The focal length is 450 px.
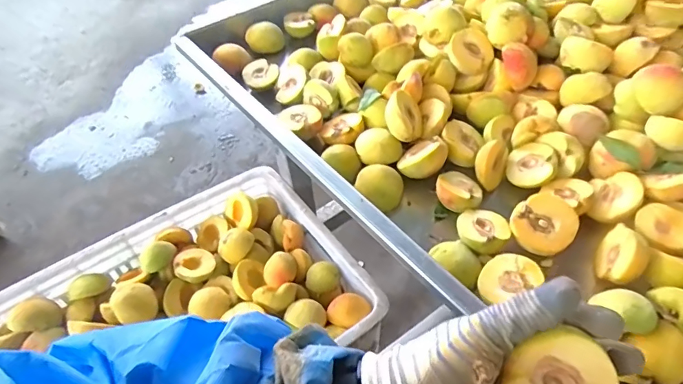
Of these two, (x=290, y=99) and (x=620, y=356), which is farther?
(x=290, y=99)

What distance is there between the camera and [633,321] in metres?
0.393

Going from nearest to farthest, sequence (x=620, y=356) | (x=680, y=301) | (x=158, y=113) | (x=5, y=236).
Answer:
(x=620, y=356) → (x=680, y=301) → (x=5, y=236) → (x=158, y=113)

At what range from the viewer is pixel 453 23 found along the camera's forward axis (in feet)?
2.147

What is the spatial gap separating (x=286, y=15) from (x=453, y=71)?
32.9 cm

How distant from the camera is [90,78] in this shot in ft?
5.013

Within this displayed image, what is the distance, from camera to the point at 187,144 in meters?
1.237

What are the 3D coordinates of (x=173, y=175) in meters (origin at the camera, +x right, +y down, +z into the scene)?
(-0.431, -0.042, 1.164)

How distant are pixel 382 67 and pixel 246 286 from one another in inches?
15.23

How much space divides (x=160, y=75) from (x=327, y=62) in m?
0.919

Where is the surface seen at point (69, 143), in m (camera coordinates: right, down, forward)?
(-0.770, -0.135, 1.294)

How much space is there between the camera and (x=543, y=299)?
0.819ft

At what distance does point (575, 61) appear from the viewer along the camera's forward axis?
60.0cm

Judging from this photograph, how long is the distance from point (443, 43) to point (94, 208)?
851 millimetres

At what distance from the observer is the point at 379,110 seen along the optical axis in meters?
0.606

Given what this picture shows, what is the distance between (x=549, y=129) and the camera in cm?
54.9

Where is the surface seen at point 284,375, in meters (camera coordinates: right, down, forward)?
(-0.034, 0.110, 0.265)

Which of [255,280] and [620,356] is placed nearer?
[620,356]

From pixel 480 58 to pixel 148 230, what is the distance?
56.9 centimetres

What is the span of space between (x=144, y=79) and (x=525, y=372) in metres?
1.451

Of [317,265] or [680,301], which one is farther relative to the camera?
[317,265]

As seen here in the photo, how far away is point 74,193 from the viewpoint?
45.66 inches

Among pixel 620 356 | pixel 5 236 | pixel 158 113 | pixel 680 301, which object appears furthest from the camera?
pixel 158 113
